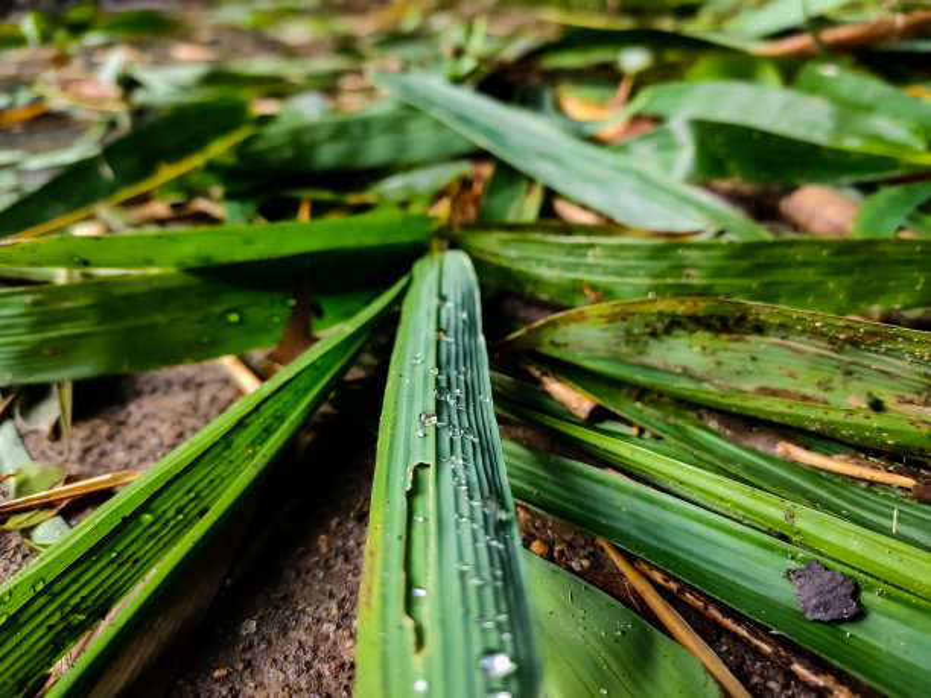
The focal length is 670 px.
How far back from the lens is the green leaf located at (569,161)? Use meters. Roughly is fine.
About 0.20 meters.
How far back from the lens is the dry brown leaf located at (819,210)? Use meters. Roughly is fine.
About 0.19 meters.
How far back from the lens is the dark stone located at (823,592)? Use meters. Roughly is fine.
About 0.11 meters.
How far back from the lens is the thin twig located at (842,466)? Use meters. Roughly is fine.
About 0.13 meters.
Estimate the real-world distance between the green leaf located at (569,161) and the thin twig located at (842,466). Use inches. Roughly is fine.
About 4 inches.
